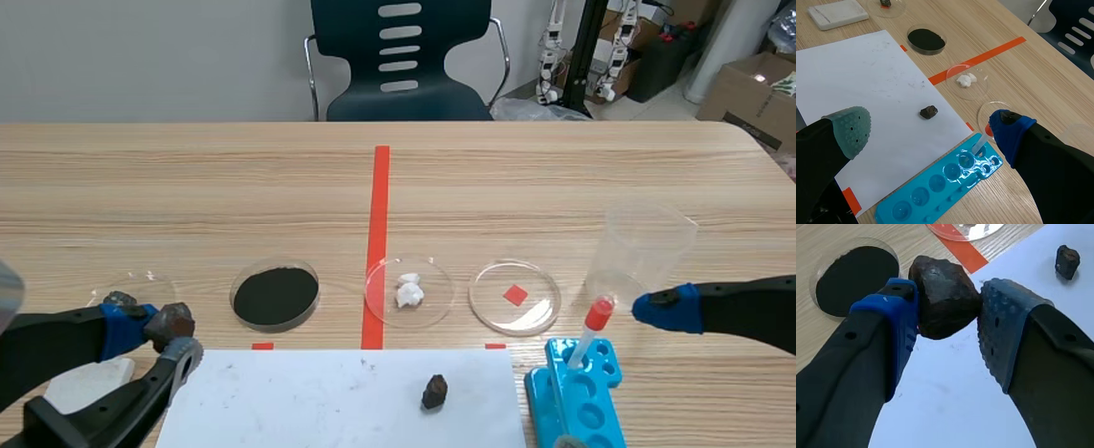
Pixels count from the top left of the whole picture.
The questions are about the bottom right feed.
Q: What distance is the spot at pixel (922, 409) from the camera at in cm?
A: ~29.7 cm
Q: Find out if the spot at pixel (882, 434) is farther than 66 cm from the camera
Yes or no?
A: No
Q: Could you work out the distance between the spot at pixel (882, 434) and the spot at pixel (970, 354) in cm?
A: ~9.3 cm
